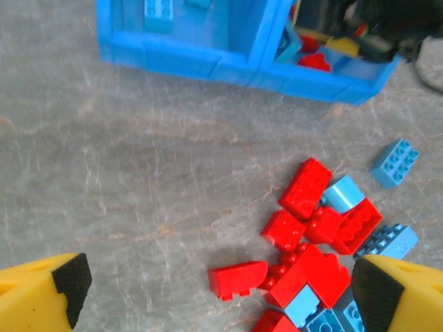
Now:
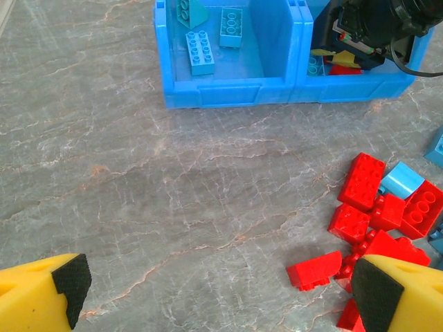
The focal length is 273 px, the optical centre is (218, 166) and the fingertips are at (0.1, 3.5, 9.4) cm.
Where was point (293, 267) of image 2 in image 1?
[215, 270]
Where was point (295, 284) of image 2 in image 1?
[215, 289]
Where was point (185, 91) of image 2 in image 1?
[126, 44]
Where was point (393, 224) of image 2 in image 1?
[326, 238]
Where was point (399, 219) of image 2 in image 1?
[333, 234]
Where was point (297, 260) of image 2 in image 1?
[221, 263]
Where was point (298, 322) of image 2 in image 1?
[209, 330]
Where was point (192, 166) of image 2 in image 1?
[122, 138]
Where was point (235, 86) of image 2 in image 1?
[190, 53]
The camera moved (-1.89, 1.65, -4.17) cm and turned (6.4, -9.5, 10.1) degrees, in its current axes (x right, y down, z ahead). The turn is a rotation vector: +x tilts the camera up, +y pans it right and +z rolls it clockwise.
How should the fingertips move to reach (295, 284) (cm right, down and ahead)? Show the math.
In image 1: (215, 289)
Lens distortion: small
Corrected for the turn = (215, 289) rotated by (-6.4, 9.5, -10.1) degrees = (288, 325)
Shift in y = 325 - 284 = 41 px
Pixels from centre = 325 - 166 = 159 px
Depth = (focal length · move down - pixels from centre · move ahead) / shift = (273 · 1.65 - 159 · (-4.17)) / 41 = (450.45 - (-663.03)) / 41 = 1113.48 / 41 = 27.2 cm
Right of the camera ≈ 7.8 cm
Down from the camera ≈ 11.8 cm
From the fingertips = (right, down, depth) - fingertips = (7.8, 11.8, 27.2) - (0.1, 3.5, 9.4) = (7.7, 8.3, 17.8) cm
Is that point where the fingertips would close? no
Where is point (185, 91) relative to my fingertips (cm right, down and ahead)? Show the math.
In image 1: (126, 44)
Lens distortion: small
Corrected for the turn = (126, 44) rotated by (-6.4, 9.5, -10.1) degrees = (161, 96)
Shift in x = 161 - 185 = -24 px
Pixels from centre = 161 - 218 = -57 px
Depth = (focal length · move right - pixels from centre · move ahead) / shift = (273 · (-1.89) - (-57) · (-4.17)) / (-24) = (-515.97 - 237.69) / (-24) = -753.66 / (-24) = 31.4 cm
Right of the camera = (x - centre x) · depth / focal length = (185 - 218) · 31.4 / 273 = -3.8 cm
Down from the camera = (y - centre y) · depth / focal length = (91 - 166) · 31.4 / 273 = -8.6 cm
From the fingertips = (right, down, depth) - fingertips = (-3.8, -8.6, 31.4) - (0.1, 3.5, 9.4) = (-3.9, -12.1, 22.0) cm
Is that point where the fingertips would close? no
